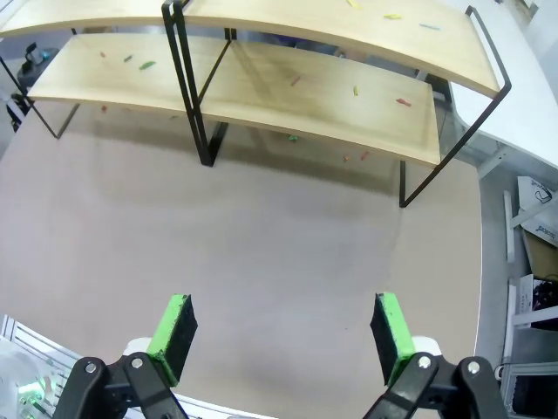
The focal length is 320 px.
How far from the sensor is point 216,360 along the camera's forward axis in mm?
483

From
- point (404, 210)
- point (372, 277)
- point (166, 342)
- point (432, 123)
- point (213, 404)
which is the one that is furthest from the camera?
point (404, 210)

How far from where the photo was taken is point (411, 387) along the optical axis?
2.94 inches

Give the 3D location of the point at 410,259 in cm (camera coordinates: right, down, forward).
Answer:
(25.2, 8.4, 56.6)

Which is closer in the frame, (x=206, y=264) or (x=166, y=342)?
(x=166, y=342)

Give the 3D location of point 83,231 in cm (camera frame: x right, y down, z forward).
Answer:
(-39.1, 3.1, 54.5)

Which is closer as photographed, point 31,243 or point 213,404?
point 213,404

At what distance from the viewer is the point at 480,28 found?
0.334 m

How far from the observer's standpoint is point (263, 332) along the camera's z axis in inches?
19.92

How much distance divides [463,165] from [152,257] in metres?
0.707

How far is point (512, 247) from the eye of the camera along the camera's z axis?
1.320 metres

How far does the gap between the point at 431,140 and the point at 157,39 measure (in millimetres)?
553

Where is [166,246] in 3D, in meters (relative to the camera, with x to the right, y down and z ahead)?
(-0.206, 0.056, 0.548)

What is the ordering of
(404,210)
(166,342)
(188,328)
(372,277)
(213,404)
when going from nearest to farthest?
(166,342) < (188,328) < (213,404) < (372,277) < (404,210)

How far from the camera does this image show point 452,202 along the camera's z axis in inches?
24.24

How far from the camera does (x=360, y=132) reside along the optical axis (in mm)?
467

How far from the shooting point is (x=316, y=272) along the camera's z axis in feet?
1.800

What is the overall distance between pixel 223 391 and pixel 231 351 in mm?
72

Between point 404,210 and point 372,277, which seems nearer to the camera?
point 372,277

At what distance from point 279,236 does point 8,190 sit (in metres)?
0.670

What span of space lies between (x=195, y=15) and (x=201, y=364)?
0.510 m

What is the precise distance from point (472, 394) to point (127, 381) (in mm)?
103

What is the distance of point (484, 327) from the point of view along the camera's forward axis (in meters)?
1.206
